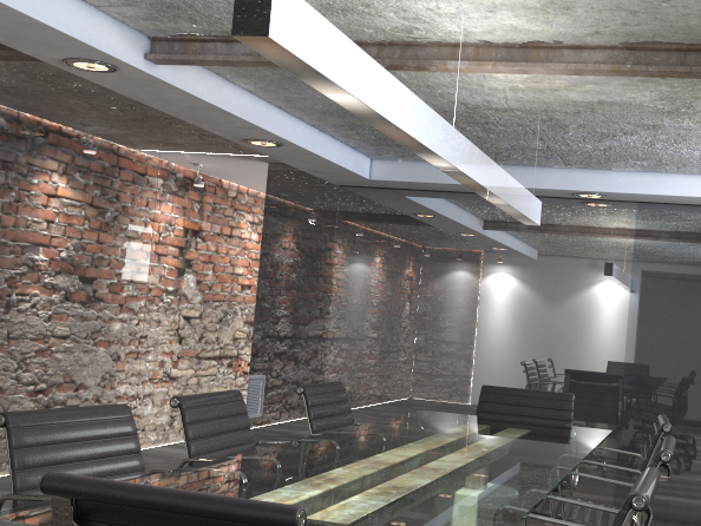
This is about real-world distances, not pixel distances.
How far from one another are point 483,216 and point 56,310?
2928 mm

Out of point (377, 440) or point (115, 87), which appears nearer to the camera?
point (377, 440)

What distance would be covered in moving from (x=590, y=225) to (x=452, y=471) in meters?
3.99

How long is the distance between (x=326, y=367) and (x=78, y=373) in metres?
2.15

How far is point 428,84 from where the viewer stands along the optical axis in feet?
14.7

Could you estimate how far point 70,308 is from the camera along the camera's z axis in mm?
5388

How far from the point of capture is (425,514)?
234 cm

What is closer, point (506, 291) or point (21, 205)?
point (21, 205)

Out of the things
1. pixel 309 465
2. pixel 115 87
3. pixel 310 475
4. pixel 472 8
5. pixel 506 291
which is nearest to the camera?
pixel 310 475

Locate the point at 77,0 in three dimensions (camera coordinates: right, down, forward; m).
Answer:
(-0.94, -0.91, 3.74)

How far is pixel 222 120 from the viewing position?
5138mm

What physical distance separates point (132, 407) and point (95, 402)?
39 cm

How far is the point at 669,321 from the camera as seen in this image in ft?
21.3

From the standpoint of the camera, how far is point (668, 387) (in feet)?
21.2

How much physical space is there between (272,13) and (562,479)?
1750 mm

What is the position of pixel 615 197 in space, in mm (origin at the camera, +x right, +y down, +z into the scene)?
(1678, -417, 6525)

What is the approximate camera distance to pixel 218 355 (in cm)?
698

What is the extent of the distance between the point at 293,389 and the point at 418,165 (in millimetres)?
1826

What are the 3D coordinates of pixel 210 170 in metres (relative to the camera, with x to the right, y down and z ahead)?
(-0.87, -0.58, 6.70)

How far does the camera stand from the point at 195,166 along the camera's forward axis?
6.51 m

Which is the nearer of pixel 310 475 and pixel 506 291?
pixel 310 475

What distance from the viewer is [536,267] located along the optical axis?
6.83 meters

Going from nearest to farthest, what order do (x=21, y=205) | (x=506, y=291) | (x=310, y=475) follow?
(x=310, y=475) < (x=21, y=205) < (x=506, y=291)
